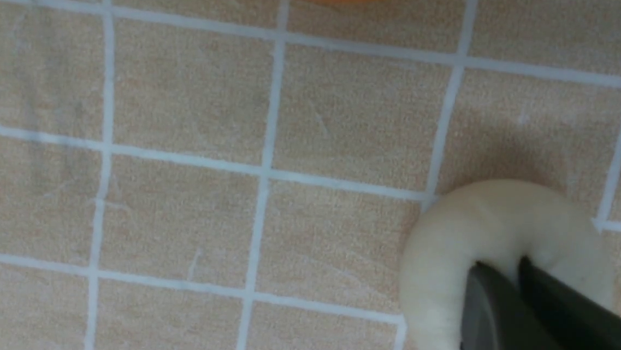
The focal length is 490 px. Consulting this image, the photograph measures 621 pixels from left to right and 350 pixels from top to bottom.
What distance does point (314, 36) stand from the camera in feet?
0.483

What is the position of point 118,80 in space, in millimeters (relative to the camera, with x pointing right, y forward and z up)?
(-60, 154, 30)

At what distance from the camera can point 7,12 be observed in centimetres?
15.2

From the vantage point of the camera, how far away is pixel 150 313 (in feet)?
0.555

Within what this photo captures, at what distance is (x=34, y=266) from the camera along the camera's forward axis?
16.9cm

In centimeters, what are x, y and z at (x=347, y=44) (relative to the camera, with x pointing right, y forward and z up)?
(1.1, 14.7, 3.9)

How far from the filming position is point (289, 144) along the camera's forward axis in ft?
0.507

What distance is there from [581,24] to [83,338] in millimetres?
188

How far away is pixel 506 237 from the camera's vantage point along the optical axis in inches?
4.92

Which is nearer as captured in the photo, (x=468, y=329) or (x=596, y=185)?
(x=468, y=329)

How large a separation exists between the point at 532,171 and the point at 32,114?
15.7 centimetres

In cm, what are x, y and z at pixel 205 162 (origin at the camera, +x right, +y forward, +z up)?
(-3.4, 15.7, 0.4)

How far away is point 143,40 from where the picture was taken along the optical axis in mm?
151

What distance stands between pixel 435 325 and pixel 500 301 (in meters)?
0.037

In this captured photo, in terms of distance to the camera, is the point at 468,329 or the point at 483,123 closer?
the point at 468,329

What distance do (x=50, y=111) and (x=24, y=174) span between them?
0.078 feet

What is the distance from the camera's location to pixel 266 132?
0.506 ft

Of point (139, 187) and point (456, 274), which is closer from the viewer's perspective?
point (456, 274)

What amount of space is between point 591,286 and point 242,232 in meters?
0.100

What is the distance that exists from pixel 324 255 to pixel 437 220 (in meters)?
0.042

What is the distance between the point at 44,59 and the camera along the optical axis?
0.154 meters
